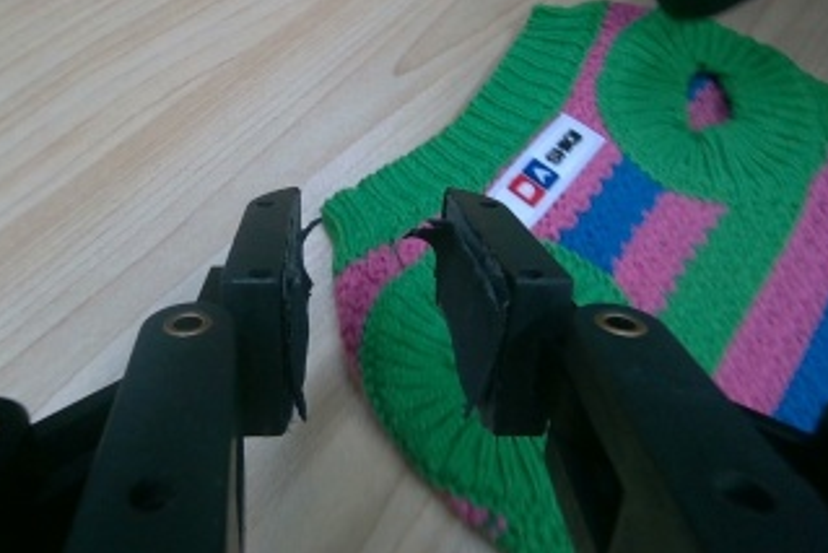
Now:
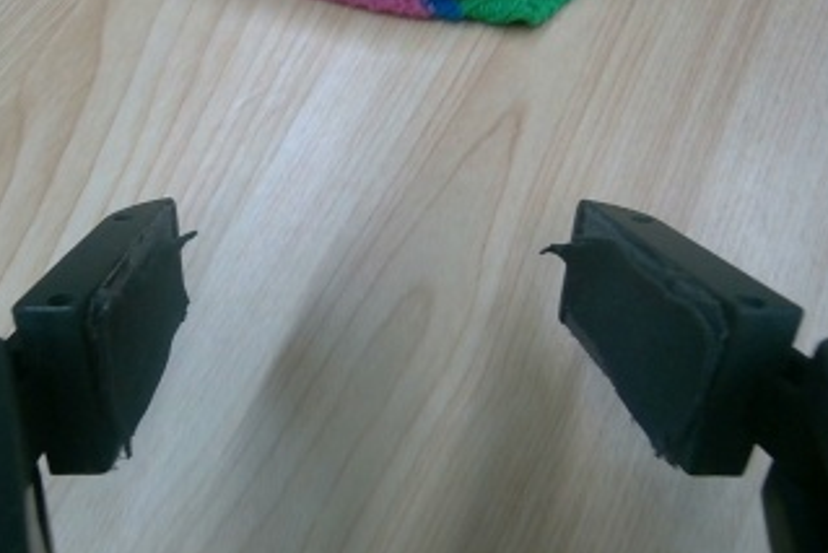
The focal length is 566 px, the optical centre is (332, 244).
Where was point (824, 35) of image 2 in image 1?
out of view
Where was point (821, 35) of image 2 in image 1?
out of view
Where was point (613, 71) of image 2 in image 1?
out of view
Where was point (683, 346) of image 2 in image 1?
on the gripper
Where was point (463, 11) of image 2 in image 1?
out of view
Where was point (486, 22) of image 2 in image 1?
out of view
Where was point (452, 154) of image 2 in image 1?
out of view
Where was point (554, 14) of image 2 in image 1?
out of view
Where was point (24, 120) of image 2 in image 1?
out of view
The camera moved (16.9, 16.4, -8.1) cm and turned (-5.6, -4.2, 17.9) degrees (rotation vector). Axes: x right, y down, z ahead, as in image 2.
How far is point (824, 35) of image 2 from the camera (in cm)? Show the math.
Match in image 1: out of view, so can't triangulate
Estimated depth ≈ 13.1 cm
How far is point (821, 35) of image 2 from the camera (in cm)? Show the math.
Match in image 1: out of view, so can't triangulate
Estimated depth ≈ 13.1 cm
